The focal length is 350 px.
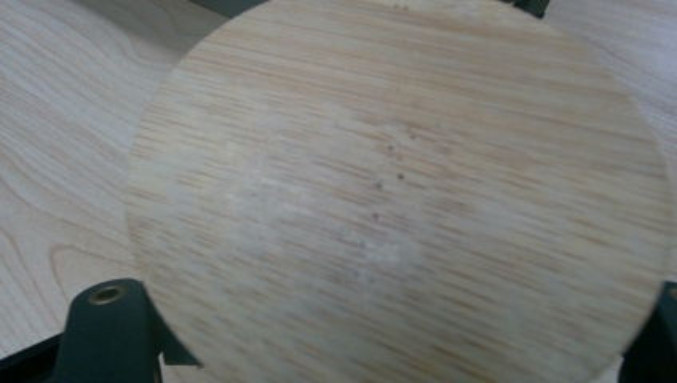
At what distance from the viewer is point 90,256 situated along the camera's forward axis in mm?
111

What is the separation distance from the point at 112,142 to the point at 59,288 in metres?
0.058

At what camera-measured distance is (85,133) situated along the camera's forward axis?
5.50 inches

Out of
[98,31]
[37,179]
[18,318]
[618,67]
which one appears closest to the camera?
[18,318]

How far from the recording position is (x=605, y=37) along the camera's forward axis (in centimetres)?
15.9

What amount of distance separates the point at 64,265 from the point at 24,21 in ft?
0.505

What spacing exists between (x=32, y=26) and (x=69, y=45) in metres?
0.030

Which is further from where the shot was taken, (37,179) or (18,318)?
(37,179)

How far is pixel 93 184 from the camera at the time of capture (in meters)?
0.126

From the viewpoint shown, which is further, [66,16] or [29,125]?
[66,16]

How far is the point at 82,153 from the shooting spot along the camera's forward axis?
13.4 cm

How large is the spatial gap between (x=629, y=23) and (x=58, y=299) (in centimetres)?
25.7

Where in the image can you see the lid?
[399, 192]

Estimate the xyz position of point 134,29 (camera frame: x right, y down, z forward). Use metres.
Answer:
(-0.103, -0.082, 0.174)

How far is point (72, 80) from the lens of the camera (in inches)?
6.17

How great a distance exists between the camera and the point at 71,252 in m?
0.112

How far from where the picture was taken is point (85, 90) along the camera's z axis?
0.153m

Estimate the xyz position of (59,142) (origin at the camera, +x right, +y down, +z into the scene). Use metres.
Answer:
(-0.111, -0.019, 0.138)
